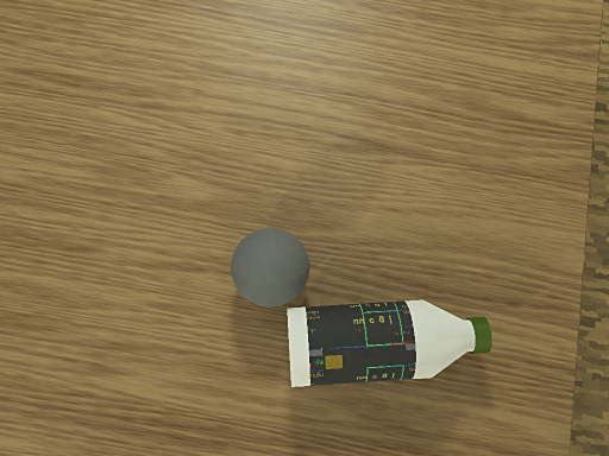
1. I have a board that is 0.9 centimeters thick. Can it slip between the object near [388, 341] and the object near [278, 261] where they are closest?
nope
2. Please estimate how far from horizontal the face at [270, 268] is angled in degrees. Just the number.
9
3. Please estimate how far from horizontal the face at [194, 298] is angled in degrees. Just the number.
0
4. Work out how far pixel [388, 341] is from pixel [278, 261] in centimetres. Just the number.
10.5
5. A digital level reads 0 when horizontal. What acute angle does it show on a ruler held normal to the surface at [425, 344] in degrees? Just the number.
83
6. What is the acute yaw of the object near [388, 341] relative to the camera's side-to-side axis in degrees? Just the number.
4
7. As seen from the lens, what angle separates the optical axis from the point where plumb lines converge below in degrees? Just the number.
11
